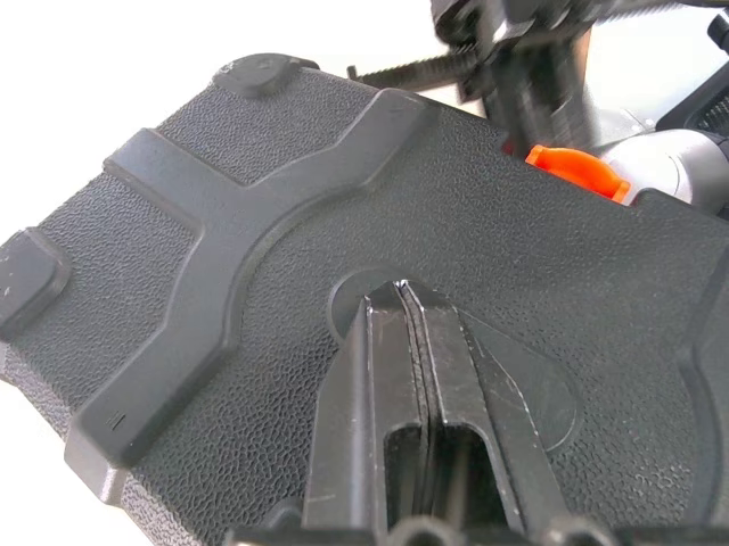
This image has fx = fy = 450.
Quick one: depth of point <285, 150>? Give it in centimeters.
Approximately 13.8 centimeters.
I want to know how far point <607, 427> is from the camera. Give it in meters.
The depth is 0.095 meters.
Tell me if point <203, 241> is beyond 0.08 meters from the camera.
Yes.
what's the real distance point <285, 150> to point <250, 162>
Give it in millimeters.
Best guess: 11 millimeters.
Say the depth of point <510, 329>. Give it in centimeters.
About 10.8 centimeters from the camera.
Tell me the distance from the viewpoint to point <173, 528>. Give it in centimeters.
The depth is 8.7 centimeters.
